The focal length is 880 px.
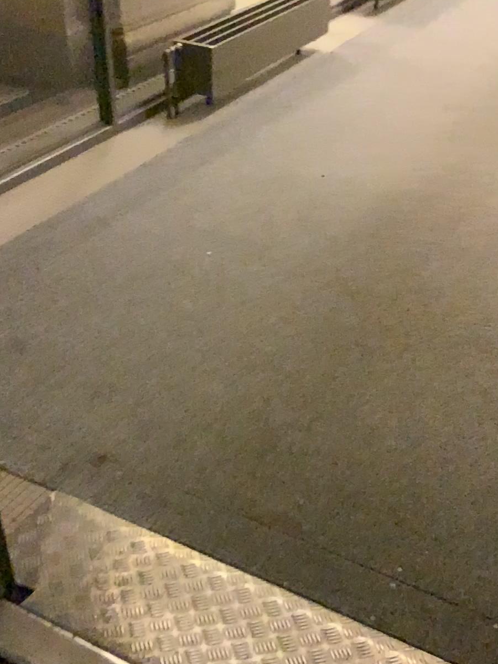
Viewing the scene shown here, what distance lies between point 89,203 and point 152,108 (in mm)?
968

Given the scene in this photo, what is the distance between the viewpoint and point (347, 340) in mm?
2436

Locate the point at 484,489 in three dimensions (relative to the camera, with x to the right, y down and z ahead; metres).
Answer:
(0.52, 0.35, 1.94)

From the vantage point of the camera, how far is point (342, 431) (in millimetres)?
2107

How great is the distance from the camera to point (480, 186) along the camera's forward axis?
3.29 meters

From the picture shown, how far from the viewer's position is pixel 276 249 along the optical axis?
287cm

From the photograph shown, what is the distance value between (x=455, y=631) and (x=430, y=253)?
150 cm

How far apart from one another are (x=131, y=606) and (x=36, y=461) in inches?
20.4

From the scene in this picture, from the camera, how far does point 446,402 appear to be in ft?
7.24

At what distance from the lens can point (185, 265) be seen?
2.78 metres

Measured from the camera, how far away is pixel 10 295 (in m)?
2.63

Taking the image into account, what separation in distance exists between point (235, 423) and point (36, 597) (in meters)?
0.68

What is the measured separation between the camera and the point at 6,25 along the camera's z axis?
430 cm

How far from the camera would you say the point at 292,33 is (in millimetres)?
4485

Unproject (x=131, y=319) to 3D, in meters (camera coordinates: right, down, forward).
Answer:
(-0.34, -0.03, 2.52)

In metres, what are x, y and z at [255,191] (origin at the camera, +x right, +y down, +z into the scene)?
(0.03, -0.52, 3.26)
